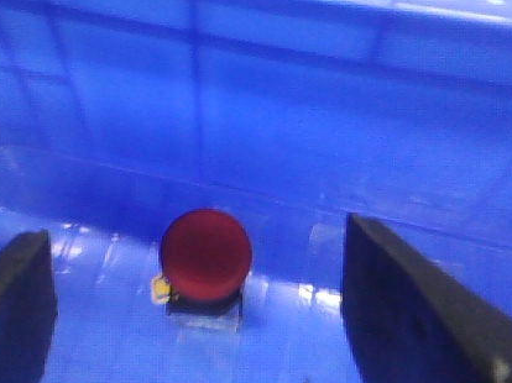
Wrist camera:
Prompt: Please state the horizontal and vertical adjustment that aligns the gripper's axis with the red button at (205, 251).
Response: 6 millimeters right and 68 millimeters down.

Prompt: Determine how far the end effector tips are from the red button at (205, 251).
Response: 125 millimeters.

